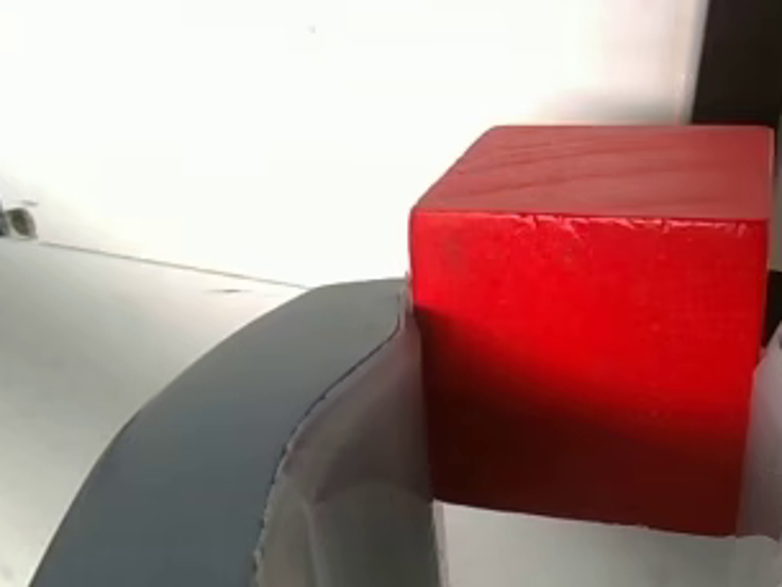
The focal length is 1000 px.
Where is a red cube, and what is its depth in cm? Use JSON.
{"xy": [590, 260], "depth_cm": 10.9}
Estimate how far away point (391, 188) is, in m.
0.219
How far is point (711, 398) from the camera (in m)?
0.111
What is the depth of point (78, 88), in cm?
23.1
